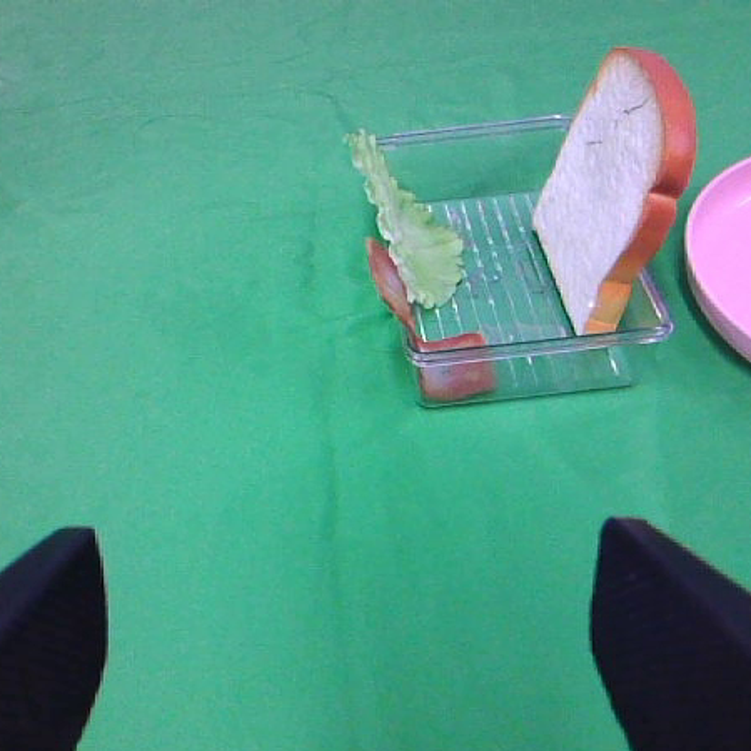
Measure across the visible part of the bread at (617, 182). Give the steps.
Physical size ≈ 13.8 cm
Endpoints: (564, 306), (669, 65)
Size in the image = sqrt((669 - 564)^2 + (306 - 65)^2) = 263 px
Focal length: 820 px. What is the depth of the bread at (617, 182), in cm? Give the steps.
Depth = focal length * physical size / size in the image = 820 * 13.8 / 263 = 43.0 cm
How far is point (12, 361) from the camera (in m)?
0.484
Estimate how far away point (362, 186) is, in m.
0.575
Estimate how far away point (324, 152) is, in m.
0.602
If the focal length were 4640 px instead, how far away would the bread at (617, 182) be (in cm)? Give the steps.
Depth = focal length * physical size / size in the image = 4640 * 13.8 / 263 = 243.5 cm
